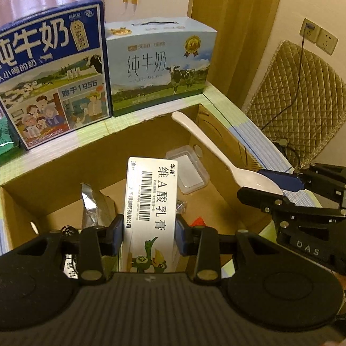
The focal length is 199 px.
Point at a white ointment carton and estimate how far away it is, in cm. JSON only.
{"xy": [151, 202], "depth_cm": 14.6}
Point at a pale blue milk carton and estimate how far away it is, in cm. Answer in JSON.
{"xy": [159, 66], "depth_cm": 39.9}
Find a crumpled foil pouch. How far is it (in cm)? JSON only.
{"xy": [92, 202], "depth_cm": 26.1}
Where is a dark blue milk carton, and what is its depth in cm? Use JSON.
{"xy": [44, 74], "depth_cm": 29.1}
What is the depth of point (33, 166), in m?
0.379
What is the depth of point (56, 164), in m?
0.243
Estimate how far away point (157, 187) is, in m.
0.148
